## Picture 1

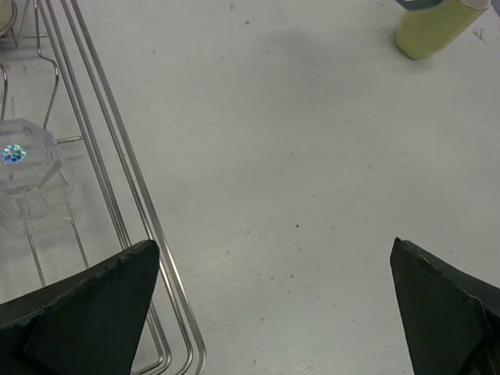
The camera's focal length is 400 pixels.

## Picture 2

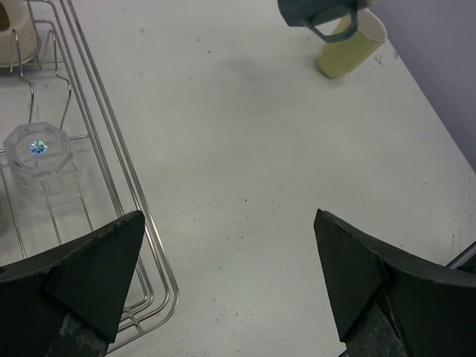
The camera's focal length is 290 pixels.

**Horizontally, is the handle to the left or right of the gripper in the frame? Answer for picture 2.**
right

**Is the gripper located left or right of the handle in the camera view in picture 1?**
left

